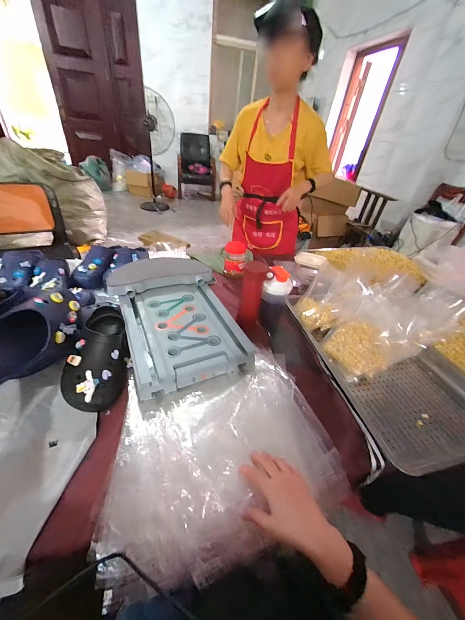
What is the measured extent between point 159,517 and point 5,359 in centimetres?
40.4

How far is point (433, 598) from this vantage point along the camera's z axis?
0.896m

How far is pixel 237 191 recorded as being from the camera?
1369 millimetres

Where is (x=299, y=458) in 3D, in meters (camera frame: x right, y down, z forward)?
(0.135, 0.299, 0.497)

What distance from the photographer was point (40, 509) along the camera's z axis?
1.338 feet

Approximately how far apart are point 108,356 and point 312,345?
56.8cm

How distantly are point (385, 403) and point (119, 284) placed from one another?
84.6cm

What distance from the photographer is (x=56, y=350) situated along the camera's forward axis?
54.9cm

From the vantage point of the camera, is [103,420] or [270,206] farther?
[270,206]

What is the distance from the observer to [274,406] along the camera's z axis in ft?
1.867

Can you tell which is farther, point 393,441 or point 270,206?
point 270,206

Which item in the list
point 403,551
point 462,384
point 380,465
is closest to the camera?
point 380,465

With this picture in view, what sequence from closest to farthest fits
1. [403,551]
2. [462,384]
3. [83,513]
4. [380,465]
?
[83,513]
[380,465]
[462,384]
[403,551]

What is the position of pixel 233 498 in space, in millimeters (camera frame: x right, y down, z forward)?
(1, 323, 424)

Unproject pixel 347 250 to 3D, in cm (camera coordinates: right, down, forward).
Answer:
(69.8, -36.3, 150.4)

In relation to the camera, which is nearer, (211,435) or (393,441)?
(211,435)

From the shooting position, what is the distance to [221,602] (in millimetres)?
372

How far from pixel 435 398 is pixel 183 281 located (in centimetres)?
84.6

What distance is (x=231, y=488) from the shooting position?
431 millimetres

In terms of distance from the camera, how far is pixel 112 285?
2.537 ft

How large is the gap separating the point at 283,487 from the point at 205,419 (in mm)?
192

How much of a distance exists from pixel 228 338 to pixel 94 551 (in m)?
0.462

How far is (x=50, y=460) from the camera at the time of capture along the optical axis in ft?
1.522
